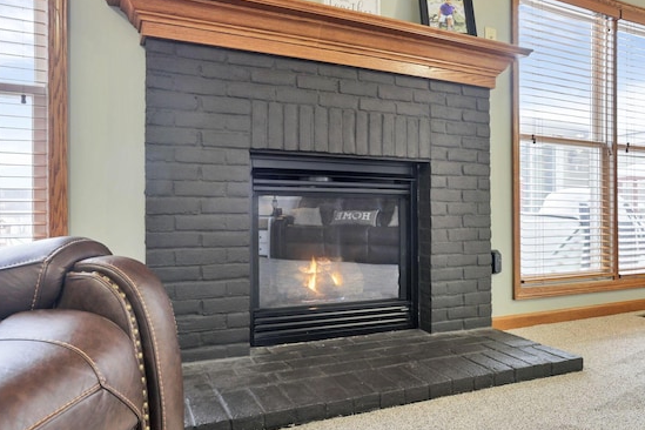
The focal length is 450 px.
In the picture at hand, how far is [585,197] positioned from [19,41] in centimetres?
323

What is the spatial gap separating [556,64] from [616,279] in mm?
1519

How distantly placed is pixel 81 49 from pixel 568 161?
2.82 metres

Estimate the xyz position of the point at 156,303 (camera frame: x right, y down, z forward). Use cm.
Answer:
(-33, 18, 90)

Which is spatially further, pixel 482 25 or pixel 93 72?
pixel 482 25

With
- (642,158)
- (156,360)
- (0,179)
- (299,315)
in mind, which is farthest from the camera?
(642,158)

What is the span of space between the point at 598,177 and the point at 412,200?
1.49 meters

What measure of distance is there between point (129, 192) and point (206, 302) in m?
0.57

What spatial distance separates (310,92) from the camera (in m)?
2.11

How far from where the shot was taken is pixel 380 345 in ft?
7.10

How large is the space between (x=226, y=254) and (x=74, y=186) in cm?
67

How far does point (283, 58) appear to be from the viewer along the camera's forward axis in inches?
81.1

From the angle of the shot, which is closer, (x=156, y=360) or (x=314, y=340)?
(x=156, y=360)

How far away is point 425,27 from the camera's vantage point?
2144 mm

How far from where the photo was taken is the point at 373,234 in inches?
96.1

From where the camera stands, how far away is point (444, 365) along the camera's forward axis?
6.22 feet

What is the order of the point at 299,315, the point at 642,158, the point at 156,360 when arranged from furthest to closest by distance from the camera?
the point at 642,158 → the point at 299,315 → the point at 156,360

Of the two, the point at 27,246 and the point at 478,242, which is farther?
the point at 478,242

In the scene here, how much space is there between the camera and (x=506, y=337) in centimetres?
230

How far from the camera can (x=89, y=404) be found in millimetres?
644

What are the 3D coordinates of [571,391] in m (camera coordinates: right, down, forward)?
(0.98, 0.70, 1.76)

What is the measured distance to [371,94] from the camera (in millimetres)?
2246

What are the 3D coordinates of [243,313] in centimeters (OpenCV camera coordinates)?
(-35, 44, 199)
